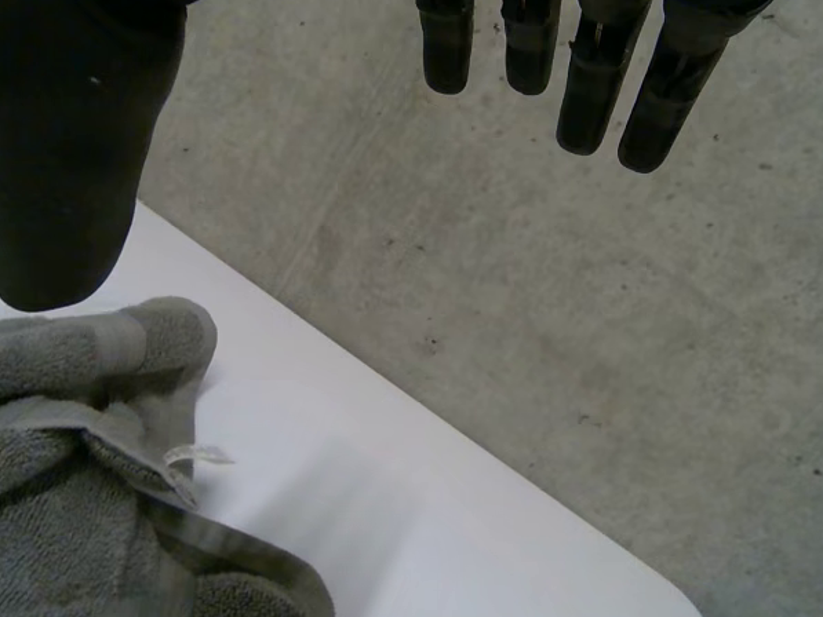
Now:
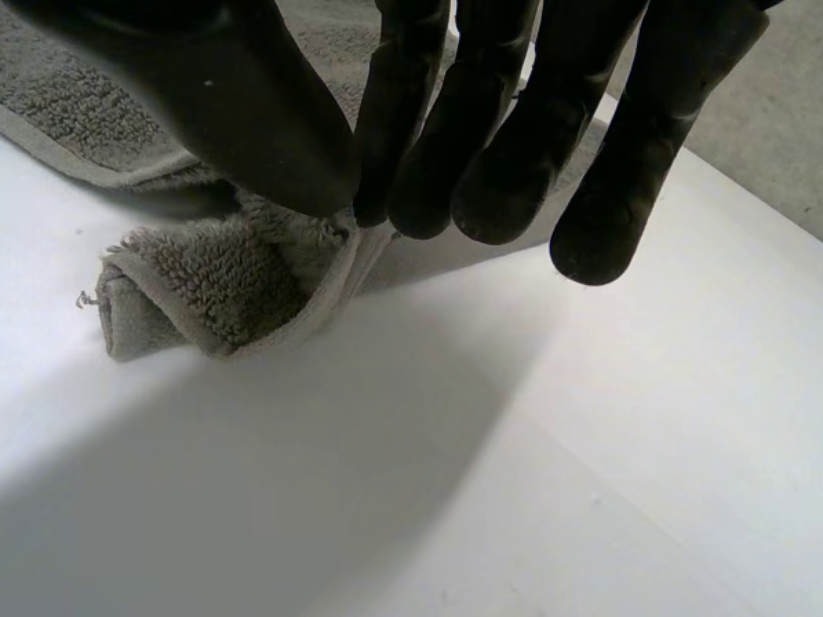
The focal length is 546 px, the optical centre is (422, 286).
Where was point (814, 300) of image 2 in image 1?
[509, 599]
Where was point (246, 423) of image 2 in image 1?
out of view
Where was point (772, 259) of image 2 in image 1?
[480, 553]
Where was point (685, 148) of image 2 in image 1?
[431, 411]
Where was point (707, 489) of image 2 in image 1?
out of view
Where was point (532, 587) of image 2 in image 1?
out of view
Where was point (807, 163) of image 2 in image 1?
[525, 427]
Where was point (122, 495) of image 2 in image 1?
out of view
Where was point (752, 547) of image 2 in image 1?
out of view
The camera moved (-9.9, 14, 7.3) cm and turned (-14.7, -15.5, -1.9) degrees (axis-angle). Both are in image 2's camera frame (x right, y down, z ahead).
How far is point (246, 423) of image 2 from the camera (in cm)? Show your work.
In image 1: out of view, so can't triangulate
Depth: about 13.2 cm
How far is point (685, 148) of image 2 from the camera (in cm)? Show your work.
In image 1: (431, 411)
Lens distortion: small
Without the rotation = (431, 411) rotated by (14.7, 15.5, 1.9) degrees = (580, 273)
Shift in y = 273 - 148 = 125 px
Pixels from centre = 273 - 286 = -13 px
Depth = (focal length * move down - pixels from centre * move ahead) / shift = (546 * 14 - (-13) * 7.3) / 125 = (7644 - (-94.9)) / 125 = 7738.9 / 125 = 61.9 cm
